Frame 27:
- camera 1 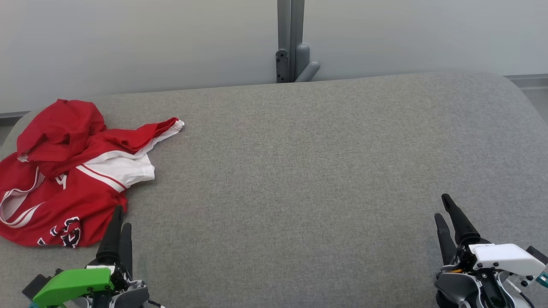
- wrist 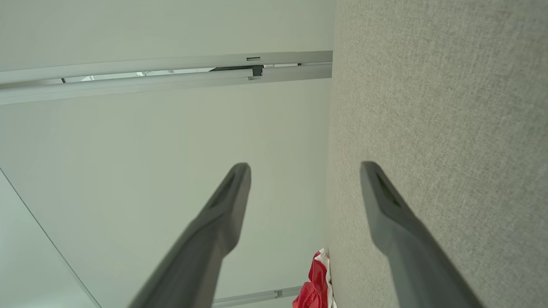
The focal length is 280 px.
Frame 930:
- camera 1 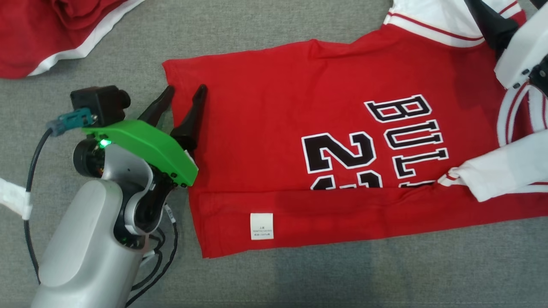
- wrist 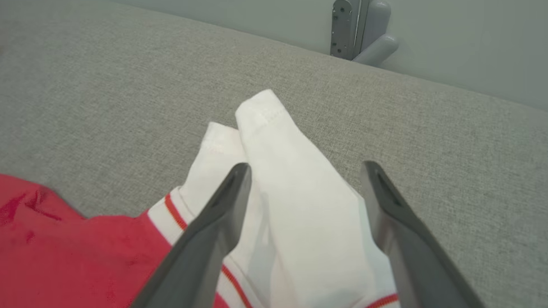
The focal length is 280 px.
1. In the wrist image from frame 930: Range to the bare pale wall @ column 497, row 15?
Around 38.5 centimeters.
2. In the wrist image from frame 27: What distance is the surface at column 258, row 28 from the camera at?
Estimated at 69.7 centimeters.
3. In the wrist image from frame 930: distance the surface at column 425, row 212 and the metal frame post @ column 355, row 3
Close to 44.2 centimeters.
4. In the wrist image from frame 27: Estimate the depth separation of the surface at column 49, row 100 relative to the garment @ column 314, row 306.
Estimated 18.4 centimeters.
